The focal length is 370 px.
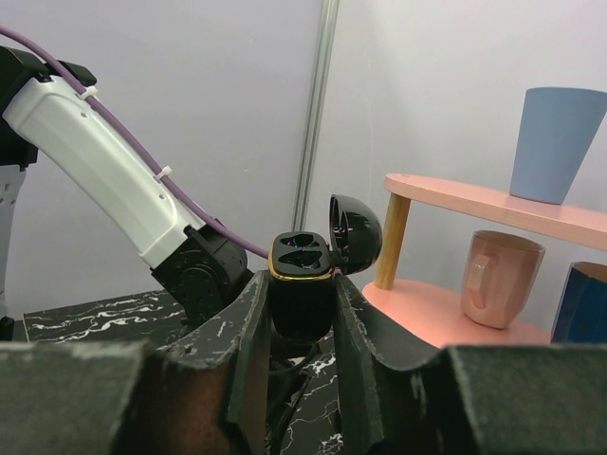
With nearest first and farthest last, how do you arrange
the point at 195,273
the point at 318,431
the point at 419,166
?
the point at 195,273 → the point at 318,431 → the point at 419,166

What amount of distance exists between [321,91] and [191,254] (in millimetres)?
803

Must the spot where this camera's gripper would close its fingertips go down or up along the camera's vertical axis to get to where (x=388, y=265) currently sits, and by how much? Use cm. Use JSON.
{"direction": "down", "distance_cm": 3.0}

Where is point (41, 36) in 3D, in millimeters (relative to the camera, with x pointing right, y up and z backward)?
(-452, 332, -625)

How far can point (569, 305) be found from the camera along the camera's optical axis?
1.257ft

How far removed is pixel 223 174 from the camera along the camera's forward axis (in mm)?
920

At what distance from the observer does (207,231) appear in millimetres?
344

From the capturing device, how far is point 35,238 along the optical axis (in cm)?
70.4

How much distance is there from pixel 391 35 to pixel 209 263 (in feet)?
2.459

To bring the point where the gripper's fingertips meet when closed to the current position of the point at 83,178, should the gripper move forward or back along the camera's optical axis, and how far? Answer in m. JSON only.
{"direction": "forward", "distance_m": 0.168}

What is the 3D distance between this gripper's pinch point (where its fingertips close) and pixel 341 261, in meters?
0.020

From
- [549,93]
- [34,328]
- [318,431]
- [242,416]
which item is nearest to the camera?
[242,416]

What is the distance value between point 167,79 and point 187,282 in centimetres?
61.1

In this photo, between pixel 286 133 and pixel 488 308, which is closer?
pixel 488 308

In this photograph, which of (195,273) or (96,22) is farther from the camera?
(96,22)

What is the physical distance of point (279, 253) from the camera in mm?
137

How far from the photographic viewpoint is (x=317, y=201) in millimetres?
1071

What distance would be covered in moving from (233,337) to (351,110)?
0.932 meters

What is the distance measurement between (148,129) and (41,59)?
446 mm

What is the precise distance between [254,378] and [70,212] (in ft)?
2.587

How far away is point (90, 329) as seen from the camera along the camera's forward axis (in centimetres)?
66.8

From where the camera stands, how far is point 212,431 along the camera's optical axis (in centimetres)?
6.1

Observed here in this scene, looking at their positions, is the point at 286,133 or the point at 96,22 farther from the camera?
the point at 286,133

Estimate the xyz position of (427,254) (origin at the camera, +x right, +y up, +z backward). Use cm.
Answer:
(26.8, -5.1, -83.0)

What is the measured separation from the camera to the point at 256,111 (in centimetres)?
92.9

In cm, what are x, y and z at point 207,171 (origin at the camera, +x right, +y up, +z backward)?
(-23.9, 14.5, -89.0)

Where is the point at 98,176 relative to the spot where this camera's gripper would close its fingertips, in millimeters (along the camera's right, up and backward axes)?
(-178, 66, -167)
